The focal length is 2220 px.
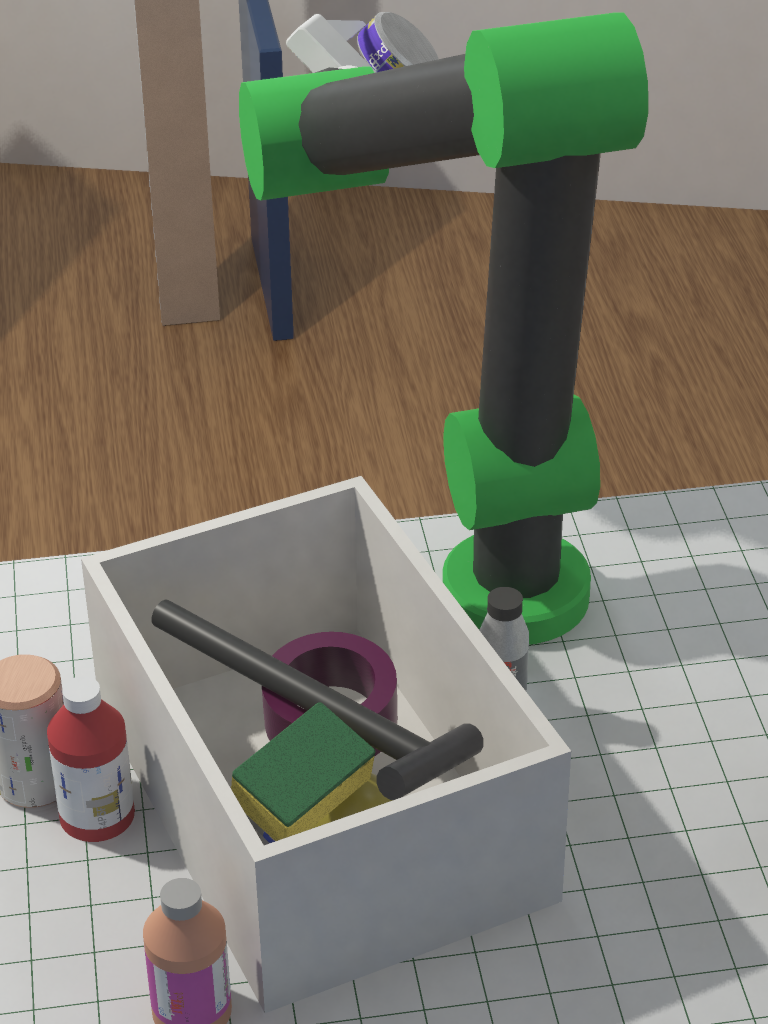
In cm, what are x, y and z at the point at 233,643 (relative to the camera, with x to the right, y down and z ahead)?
(-12.3, 10.8, 181.8)

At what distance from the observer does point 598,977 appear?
5.677 feet

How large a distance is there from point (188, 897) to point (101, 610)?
0.317 meters

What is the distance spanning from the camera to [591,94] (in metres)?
1.654

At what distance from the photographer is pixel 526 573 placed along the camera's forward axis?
2012 mm

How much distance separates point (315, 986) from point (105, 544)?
1997 millimetres

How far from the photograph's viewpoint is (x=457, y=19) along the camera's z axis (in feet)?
14.059

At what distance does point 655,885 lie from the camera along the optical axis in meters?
1.804

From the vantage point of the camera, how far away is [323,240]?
172.32 inches

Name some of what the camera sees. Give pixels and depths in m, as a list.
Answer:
- sponge [302, 773]: 1.707 m
- bottle [90, 764]: 1.791 m

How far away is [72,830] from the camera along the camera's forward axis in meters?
1.845

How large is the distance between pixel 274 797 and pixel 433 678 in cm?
24.8

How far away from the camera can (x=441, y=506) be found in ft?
12.190

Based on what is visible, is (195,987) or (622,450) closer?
(195,987)

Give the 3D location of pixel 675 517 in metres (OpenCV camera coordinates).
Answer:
(0.286, 0.005, 2.176)

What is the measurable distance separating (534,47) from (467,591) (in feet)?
1.873

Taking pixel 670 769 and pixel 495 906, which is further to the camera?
pixel 670 769

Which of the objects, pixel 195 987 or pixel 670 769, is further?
pixel 670 769
